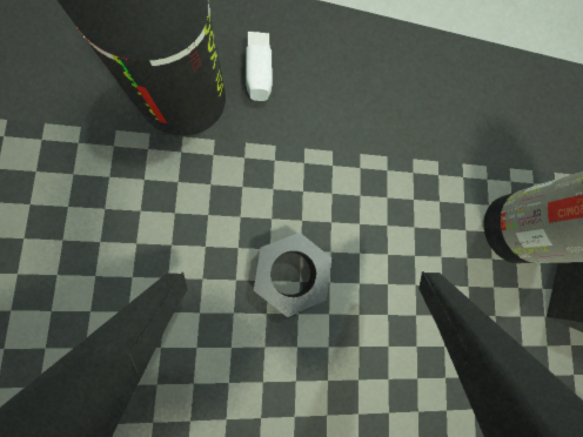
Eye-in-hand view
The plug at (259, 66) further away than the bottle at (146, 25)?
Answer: Yes
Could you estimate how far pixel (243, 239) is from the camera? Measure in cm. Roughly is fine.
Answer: That's 18 cm.
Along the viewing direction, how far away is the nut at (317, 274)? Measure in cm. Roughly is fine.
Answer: Depth: 16 cm.
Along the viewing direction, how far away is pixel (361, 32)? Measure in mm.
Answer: Approximately 214 mm.
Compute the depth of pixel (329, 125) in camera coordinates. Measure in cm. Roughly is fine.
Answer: Roughly 20 cm.
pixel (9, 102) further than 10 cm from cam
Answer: Yes
